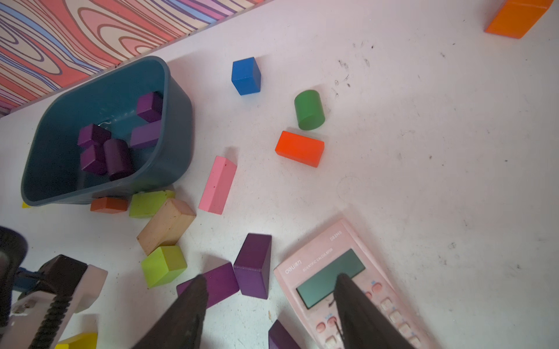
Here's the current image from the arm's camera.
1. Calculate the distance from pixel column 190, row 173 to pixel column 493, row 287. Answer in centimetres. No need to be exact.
approx 32 centimeters
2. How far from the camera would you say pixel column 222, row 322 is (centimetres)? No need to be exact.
21 centimeters or so.
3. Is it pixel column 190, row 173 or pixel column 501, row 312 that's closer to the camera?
It's pixel column 501, row 312.
